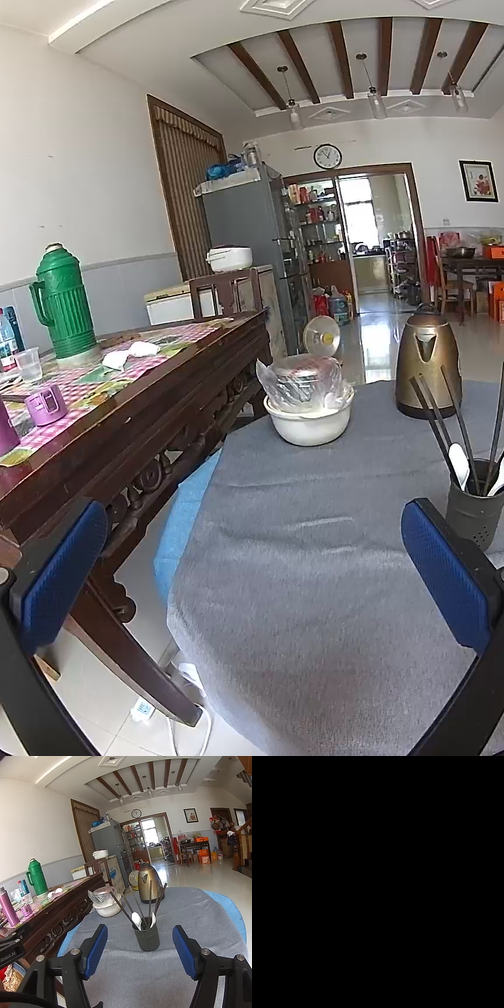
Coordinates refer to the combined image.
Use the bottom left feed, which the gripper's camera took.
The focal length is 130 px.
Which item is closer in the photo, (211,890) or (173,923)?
(173,923)

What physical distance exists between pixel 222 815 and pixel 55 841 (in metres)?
4.851

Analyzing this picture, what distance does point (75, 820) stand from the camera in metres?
2.269

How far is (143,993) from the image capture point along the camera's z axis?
21.4 centimetres

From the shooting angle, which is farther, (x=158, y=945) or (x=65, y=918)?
(x=65, y=918)

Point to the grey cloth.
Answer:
(157, 969)

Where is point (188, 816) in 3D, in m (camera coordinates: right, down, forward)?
(1.962, -2.214, 3.439)

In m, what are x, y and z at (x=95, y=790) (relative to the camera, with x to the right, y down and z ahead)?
(-0.771, -2.162, 2.408)

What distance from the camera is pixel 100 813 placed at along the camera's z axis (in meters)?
3.566

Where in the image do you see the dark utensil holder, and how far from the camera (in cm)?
[148,938], 33.6 cm

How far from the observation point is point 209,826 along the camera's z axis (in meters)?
3.329

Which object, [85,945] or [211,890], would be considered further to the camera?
[211,890]

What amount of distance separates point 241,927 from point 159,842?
4263 mm

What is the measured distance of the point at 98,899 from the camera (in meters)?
0.629

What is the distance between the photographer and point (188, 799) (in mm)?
3226

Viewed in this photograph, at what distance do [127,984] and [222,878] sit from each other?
2492mm

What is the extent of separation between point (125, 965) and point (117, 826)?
314.2cm

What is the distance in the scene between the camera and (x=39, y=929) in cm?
43.3

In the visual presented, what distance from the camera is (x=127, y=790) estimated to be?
2752 millimetres

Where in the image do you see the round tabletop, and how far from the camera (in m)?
[237,912], 0.344 m
